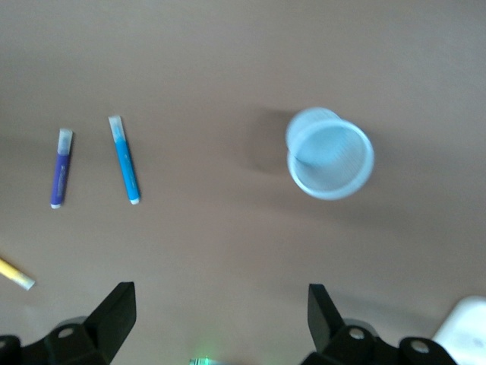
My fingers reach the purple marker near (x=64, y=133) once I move 9.6 inches to the left, 4.0 inches up and 10.6 inches forward.
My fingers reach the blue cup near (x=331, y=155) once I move 5.3 inches to the right, 2.8 inches up and 10.2 inches forward.
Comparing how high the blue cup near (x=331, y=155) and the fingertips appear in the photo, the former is higher.
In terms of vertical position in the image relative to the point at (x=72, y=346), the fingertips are further up.
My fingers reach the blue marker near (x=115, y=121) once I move 6.6 inches to the left, 4.6 inches up and 10.3 inches forward.
